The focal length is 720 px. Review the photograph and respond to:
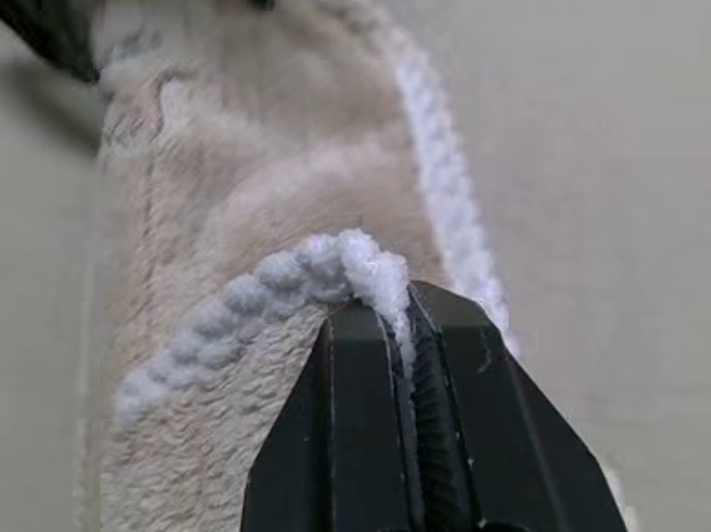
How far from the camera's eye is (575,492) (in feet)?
0.207

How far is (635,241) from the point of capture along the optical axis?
0.237 metres

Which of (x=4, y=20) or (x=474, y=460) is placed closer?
(x=474, y=460)

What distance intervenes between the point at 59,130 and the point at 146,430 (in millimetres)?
123

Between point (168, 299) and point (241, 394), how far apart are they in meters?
0.047

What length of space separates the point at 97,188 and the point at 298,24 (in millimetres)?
89

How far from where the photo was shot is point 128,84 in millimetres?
190

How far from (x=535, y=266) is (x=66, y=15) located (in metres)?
0.150

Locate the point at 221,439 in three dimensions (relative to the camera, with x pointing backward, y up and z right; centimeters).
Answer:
(-10.9, -2.6, -2.0)

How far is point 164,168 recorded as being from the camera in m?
0.174

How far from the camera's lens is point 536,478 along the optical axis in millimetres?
63

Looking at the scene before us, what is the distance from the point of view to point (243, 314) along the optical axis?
4.24 inches

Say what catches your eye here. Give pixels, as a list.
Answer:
- towel (241,199)

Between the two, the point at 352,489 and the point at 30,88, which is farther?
the point at 30,88

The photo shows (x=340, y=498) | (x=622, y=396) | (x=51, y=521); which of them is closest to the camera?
(x=340, y=498)

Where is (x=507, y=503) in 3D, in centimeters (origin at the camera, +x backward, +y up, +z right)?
(-6.0, -2.0, 1.3)

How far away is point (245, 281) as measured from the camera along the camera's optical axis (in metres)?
0.110

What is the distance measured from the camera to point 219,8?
0.233 meters
